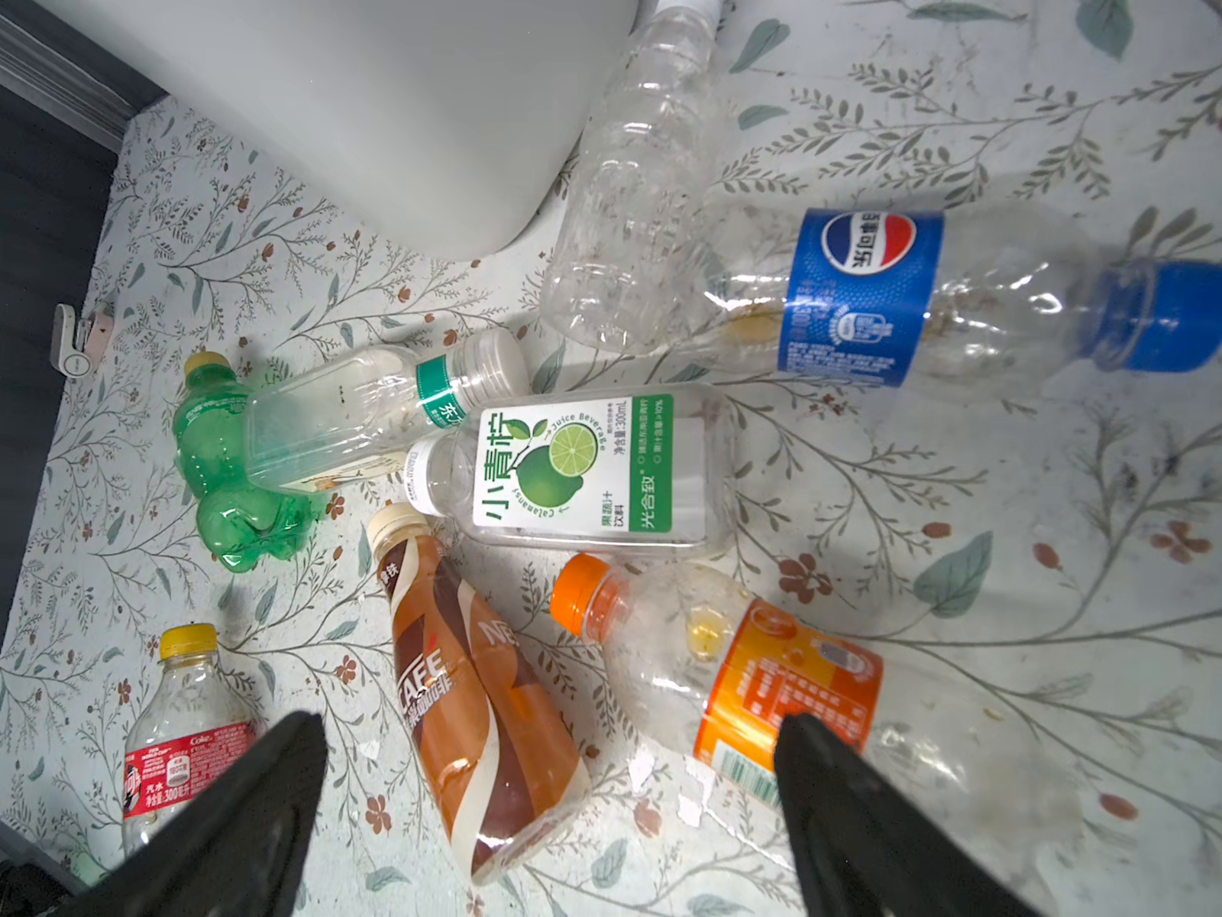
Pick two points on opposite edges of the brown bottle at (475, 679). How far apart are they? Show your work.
Physical size ≈ 5.5 cm
Edges: (400, 708), (526, 661)
Size in pixels = √((526 − 400)² + (708 − 661)²) = 134 px
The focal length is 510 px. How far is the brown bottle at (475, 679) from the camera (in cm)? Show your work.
Distance = focal length × physical size ÷ size in pixels = 510 × 5.5 ÷ 134 = 20.9 cm
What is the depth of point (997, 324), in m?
0.155
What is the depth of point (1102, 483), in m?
0.173
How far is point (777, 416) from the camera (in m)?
0.225
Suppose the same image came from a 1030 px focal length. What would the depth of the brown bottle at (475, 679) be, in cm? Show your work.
Distance = focal length × physical size ÷ size in pixels = 1030 × 5.5 ÷ 134 = 42.3 cm
